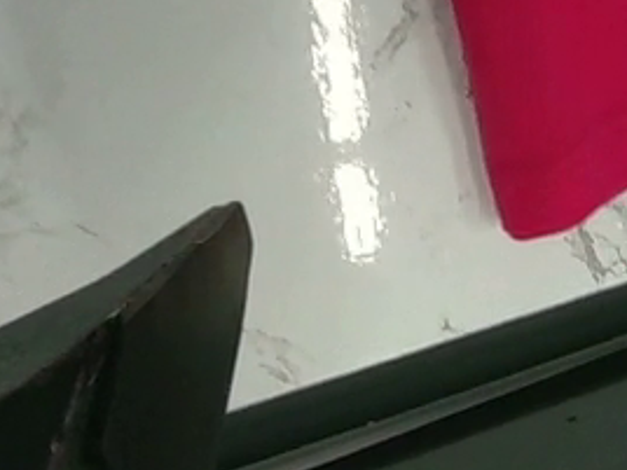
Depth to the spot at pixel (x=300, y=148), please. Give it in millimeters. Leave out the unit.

242

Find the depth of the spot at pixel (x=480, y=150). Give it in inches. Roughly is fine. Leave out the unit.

10

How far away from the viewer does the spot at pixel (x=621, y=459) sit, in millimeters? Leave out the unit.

322

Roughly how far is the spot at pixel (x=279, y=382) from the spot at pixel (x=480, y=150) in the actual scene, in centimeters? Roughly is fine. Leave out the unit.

9

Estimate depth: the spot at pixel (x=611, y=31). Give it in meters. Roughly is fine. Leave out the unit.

0.25

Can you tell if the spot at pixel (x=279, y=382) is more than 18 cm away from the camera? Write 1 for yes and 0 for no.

1

